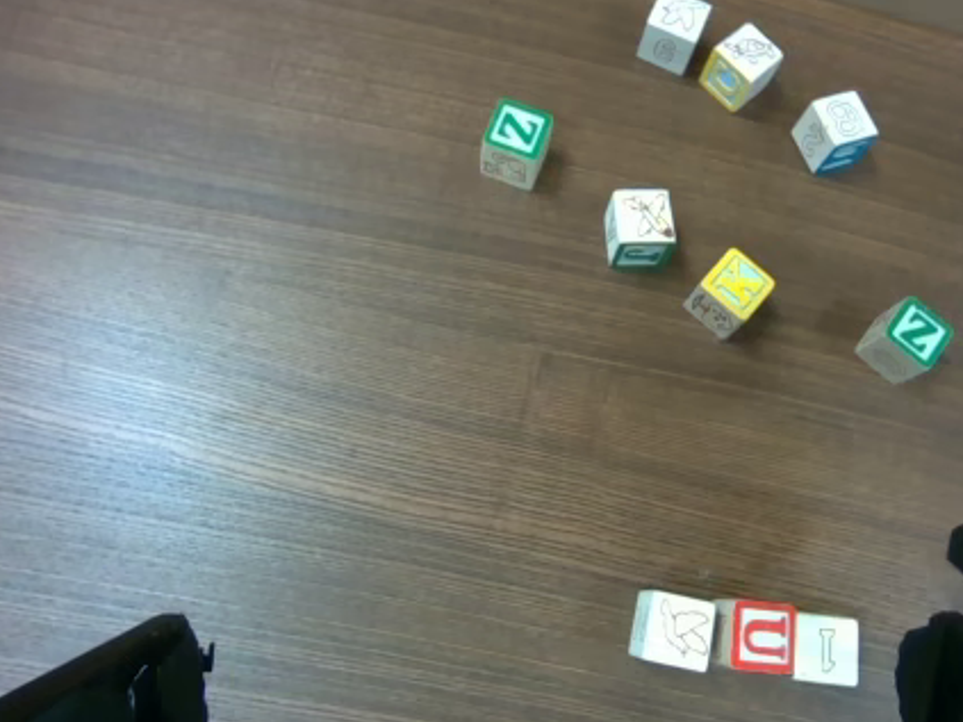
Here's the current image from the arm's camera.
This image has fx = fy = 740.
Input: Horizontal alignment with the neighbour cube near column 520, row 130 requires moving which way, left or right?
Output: left
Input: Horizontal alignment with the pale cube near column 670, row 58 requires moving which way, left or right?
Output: right
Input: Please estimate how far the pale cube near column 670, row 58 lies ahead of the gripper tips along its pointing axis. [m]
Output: 0.403 m
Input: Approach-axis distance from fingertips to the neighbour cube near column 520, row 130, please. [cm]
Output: 33.4 cm
